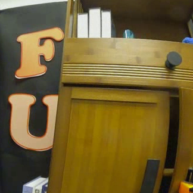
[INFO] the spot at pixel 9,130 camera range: 92.5 cm
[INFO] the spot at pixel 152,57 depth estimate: 48.7 cm
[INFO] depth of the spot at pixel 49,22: 101.1 cm
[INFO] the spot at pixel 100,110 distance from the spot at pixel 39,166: 63.1 cm
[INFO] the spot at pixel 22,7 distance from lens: 108.6 cm
